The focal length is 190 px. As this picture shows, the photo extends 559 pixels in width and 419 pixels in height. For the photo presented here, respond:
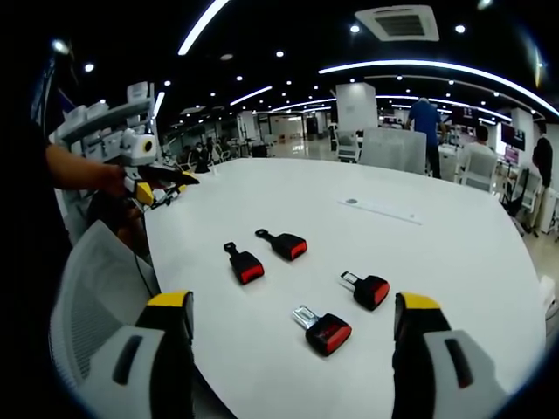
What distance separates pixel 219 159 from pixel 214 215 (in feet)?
18.123

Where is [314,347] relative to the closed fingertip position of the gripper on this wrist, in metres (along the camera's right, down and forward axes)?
(0.034, 0.117, 0.070)

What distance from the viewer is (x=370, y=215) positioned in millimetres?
507

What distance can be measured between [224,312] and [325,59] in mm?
5127

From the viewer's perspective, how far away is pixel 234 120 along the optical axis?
6060mm

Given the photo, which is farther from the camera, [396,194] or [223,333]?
[396,194]

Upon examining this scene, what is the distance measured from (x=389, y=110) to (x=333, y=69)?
3.153m

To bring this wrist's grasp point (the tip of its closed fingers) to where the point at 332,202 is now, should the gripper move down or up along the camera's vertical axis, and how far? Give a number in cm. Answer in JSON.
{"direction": "up", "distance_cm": 10.1}

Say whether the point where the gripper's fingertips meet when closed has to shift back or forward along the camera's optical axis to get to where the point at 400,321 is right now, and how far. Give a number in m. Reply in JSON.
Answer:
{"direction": "back", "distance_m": 0.051}

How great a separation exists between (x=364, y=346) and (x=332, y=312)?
0.262 ft

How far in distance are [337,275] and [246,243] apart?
0.773 feet

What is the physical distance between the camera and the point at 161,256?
0.419 meters

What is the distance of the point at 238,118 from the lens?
5.886 meters

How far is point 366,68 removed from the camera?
3454 mm

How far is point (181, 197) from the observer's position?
89.0 cm

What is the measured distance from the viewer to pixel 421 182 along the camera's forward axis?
731mm

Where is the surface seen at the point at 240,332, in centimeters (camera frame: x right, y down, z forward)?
(-6.9, 17.9, 23.0)

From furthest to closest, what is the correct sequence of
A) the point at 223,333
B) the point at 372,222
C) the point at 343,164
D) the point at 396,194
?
the point at 343,164 > the point at 396,194 > the point at 372,222 > the point at 223,333

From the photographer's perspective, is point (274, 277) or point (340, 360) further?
point (274, 277)

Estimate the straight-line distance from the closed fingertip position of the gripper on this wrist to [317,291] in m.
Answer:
0.190

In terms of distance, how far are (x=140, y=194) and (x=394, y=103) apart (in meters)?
7.683

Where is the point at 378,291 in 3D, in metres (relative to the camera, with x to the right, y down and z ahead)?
(0.140, 0.119, 0.236)

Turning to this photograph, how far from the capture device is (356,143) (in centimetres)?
277.6

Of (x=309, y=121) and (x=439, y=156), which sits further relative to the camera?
(x=309, y=121)

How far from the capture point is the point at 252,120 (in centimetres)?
611.2

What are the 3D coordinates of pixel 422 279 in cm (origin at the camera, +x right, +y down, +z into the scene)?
(25.7, 12.5, 26.1)

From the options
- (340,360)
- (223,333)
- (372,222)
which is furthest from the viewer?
(372,222)
